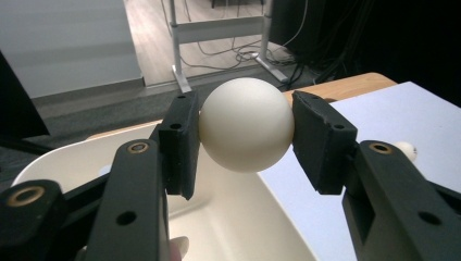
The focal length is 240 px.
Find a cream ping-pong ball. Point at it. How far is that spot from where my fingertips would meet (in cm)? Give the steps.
Where the fingertips would meet: at (240, 120), depth ≈ 10.8 cm
Cream ping-pong ball: at (245, 120), depth ≈ 10.4 cm
Forward = object depth − fingertip depth = 10.4 − 10.8 = -0.4 cm
Right of the fingertips ≈ 0.2 cm
Down from the fingertips ≈ 0.0 cm
Straight-line distance = √(forward² + right² + down²) = √((-0.4)² + 0.2² + 0.0²) = 0.4 cm
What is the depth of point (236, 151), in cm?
10.5
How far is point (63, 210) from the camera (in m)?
0.063
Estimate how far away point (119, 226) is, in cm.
5.0
